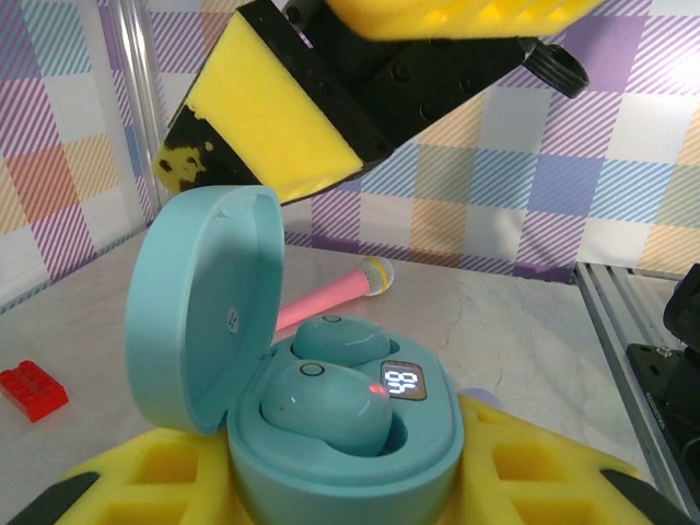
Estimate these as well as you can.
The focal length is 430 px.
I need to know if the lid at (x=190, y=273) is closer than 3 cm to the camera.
no

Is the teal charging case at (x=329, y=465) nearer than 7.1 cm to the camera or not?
yes

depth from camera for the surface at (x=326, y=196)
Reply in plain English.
Close to 74.1 cm.

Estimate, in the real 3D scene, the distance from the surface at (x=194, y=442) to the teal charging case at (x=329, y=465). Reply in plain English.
I'd say 2.5 cm.

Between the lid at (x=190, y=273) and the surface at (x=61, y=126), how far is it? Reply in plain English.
It's about 70.0 cm.

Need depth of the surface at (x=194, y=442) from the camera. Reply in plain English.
Estimated at 6.8 cm.

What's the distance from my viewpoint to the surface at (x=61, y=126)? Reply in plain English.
Roughly 60.5 cm from the viewpoint.

